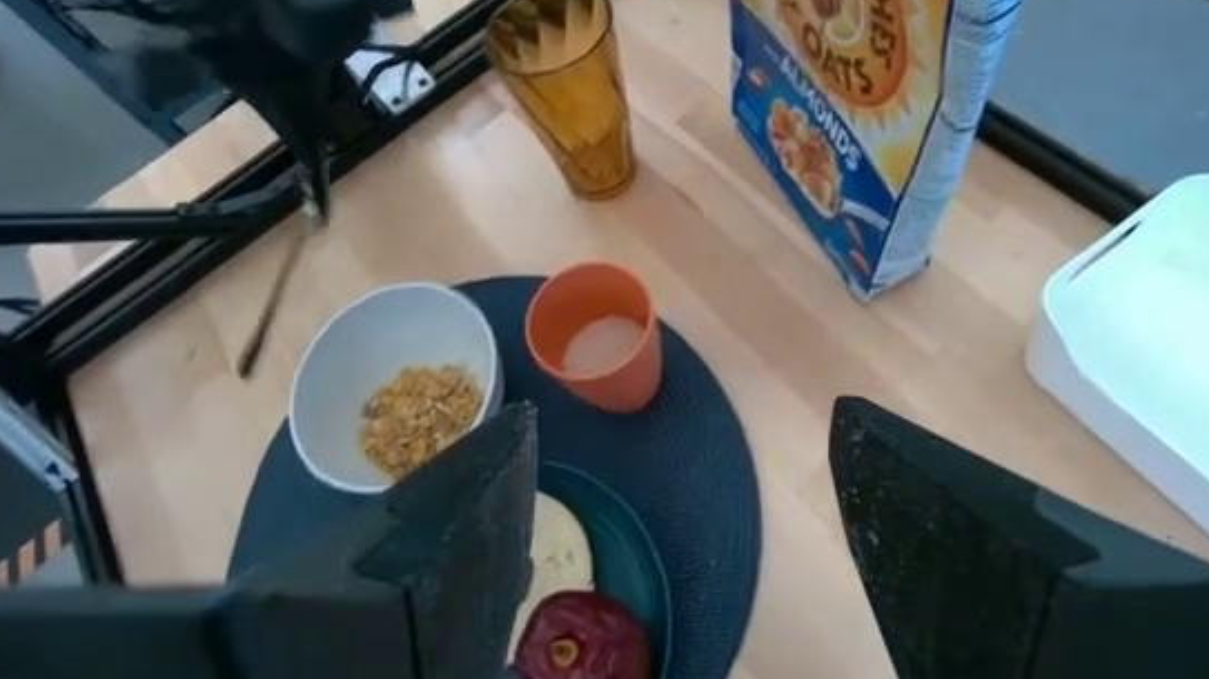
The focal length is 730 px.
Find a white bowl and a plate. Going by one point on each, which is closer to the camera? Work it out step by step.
White bowl: at (415, 326), depth ≈ 54.1 cm
Plate: at (631, 579), depth ≈ 45.0 cm
Compare the depths: 45.0 < 54.1
Answer: plate
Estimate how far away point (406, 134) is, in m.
0.700
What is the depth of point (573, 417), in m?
0.521
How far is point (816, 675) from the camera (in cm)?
41.7
